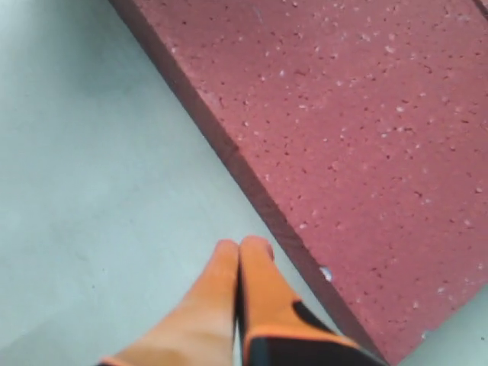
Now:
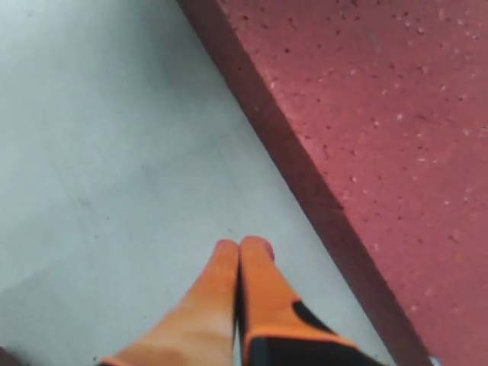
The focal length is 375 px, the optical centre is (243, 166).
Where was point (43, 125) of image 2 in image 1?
[43, 190]
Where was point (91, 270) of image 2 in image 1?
[89, 318]
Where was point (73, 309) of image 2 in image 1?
[74, 355]
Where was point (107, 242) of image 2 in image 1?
[103, 291]
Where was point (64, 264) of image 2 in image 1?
[64, 314]
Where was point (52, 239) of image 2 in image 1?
[53, 291]
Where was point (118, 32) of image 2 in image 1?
[106, 104]
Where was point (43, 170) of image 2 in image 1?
[43, 230]
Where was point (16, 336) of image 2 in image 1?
out of view
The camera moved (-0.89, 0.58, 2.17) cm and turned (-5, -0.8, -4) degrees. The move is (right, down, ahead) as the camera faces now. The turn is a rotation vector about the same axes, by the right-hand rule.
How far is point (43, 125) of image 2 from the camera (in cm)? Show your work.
In image 1: (43, 190)
Lens distortion: small
Corrected for the turn = (43, 190) rotated by (5, 0.8, 4) degrees = (50, 143)
Shift in y = 143 - 125 = 18 px
Pixels from centre = 143 - 166 = -23 px
Depth = (focal length × move down - pixels from centre × move ahead) / shift = (375 × 0.58 - (-23) × 2.17) / 18 = (217.5 - (-49.91)) / 18 = 267.41 / 18 = 14.9 cm
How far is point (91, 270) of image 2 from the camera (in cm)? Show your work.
In image 1: (89, 318)
Lens distortion: small
Corrected for the turn = (89, 318) rotated by (5, 0.8, 4) degrees = (91, 270)
Shift in x = 91 - 91 = 0 px, too small to triangulate
Depth ≈ 14.9 cm
